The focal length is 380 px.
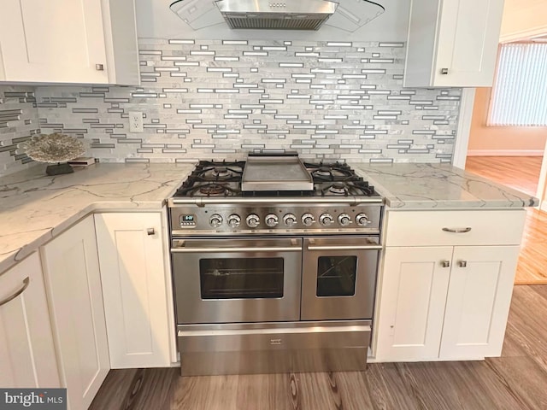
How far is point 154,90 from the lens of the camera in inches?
87.4

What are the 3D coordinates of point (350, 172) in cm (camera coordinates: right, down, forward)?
(43, -18, 210)

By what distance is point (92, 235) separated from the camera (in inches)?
63.2

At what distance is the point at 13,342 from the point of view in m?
1.08

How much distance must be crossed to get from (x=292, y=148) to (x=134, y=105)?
0.97m

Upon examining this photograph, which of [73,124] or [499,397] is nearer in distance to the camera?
[499,397]

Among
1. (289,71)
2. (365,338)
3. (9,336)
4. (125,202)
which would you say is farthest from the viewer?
(289,71)

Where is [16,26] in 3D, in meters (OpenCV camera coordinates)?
(-1.10, -0.77, 1.63)

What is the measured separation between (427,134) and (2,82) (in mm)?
2286

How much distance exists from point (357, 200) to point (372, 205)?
76 millimetres

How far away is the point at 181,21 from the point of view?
7.00 feet

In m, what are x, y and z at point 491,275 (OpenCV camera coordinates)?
(1.04, 0.34, 1.81)

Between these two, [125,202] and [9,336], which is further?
[125,202]

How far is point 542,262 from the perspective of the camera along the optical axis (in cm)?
315

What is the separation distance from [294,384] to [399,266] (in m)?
0.77

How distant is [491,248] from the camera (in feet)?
5.81

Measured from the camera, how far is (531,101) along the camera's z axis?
8.08 metres

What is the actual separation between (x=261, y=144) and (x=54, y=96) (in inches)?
48.6

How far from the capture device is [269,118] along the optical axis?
229cm

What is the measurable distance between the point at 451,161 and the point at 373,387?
1446 mm

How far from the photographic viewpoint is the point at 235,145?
232 cm

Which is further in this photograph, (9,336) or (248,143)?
(248,143)

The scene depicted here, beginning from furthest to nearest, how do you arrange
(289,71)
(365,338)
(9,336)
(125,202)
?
(289,71), (365,338), (125,202), (9,336)
